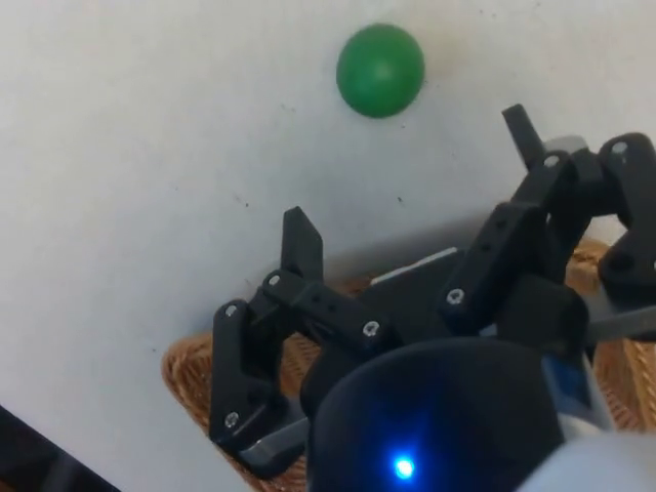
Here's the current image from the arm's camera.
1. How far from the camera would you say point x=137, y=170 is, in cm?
38 cm.
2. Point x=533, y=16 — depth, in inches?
12 in.
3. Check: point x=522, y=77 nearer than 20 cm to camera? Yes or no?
No.
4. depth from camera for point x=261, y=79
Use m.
0.34 m.
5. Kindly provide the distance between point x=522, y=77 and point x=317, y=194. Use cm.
13 cm.
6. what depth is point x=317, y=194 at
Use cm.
38 cm.
